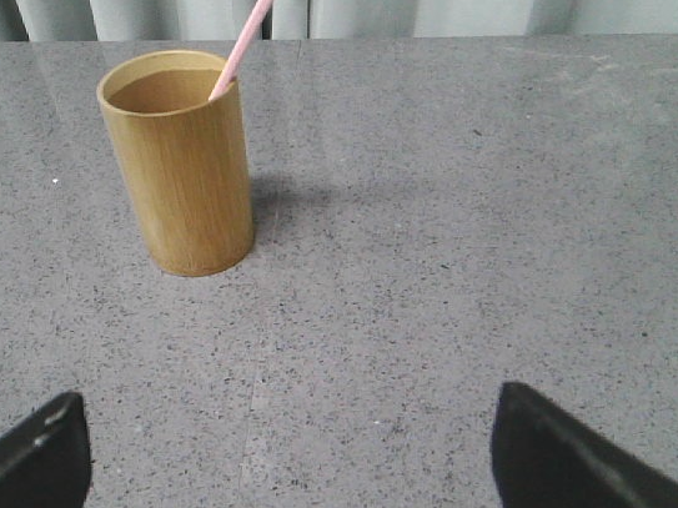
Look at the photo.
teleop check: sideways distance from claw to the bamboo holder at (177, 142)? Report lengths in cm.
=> That's 6.8 centimetres left.
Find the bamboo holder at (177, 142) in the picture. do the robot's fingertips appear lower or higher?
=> The robot's fingertips are lower in the picture.
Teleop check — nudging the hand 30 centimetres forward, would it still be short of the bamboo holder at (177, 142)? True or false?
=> False.
